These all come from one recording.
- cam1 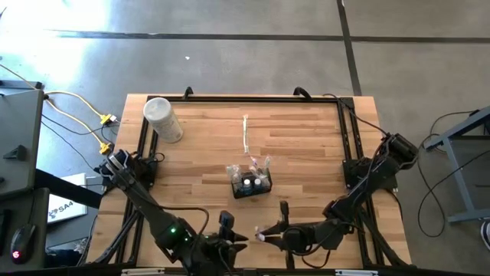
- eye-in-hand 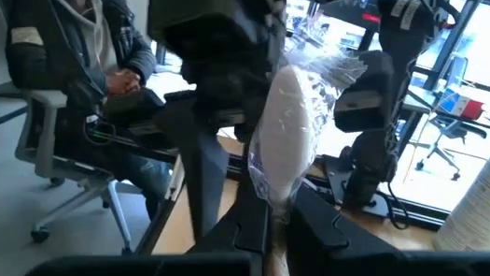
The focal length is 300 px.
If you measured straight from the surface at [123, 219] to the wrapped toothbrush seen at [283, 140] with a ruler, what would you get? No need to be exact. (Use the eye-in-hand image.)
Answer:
~151 cm
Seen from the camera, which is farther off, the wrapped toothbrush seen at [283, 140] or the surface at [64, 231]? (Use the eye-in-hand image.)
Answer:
the surface at [64, 231]
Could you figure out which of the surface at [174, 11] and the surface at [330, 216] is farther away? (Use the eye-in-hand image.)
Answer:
the surface at [174, 11]
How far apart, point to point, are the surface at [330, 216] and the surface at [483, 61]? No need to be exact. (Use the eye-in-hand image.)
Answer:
~418 cm
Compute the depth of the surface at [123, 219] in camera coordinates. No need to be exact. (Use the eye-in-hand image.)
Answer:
~142 cm
